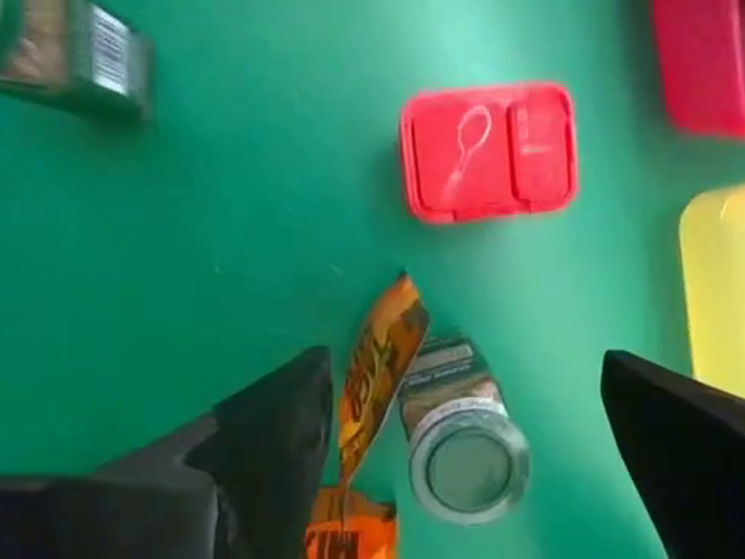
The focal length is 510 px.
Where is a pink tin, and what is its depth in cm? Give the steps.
Position in the image: (488, 149)
Edges: (401, 160), (575, 144)
Apparent size = sqrt((575 - 401)^2 + (160 - 144)^2) = 175 px
Physical size ≈ 6.6 cm
Distance from the camera = focal length * physical size / apparent size = 510 * 6.6 / 175 = 19.2 cm
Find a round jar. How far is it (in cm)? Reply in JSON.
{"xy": [460, 440], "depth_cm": 17.7}
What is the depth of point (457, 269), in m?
0.282
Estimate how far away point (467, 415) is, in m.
0.179
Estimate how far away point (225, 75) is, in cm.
25.5
